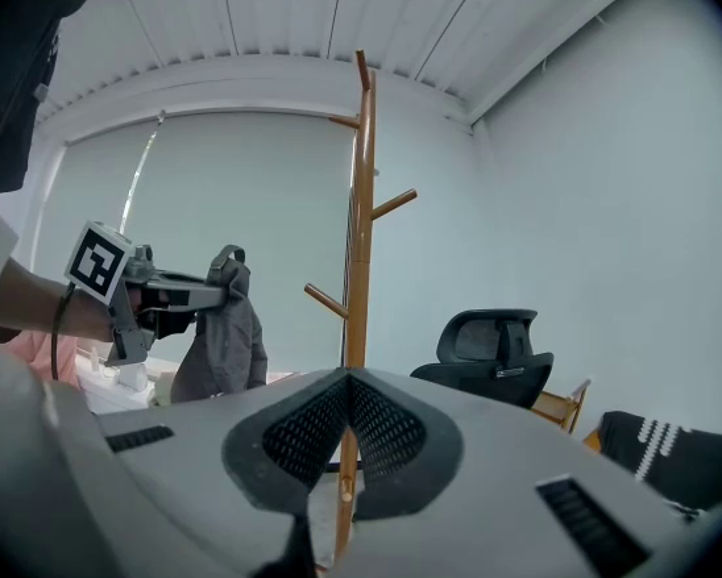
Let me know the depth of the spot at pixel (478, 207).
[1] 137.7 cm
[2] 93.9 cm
[1] 137.7 cm
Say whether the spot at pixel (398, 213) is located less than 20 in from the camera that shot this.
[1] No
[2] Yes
[1] No
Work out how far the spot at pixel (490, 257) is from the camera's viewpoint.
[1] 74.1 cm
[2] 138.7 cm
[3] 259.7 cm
[2] 138.7 cm
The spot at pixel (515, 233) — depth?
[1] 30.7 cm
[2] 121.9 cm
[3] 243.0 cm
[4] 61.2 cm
[2] 121.9 cm
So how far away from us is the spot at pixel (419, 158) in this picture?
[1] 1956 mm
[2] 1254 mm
[2] 1254 mm
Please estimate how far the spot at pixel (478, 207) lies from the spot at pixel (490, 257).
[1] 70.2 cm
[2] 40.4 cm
[2] 40.4 cm
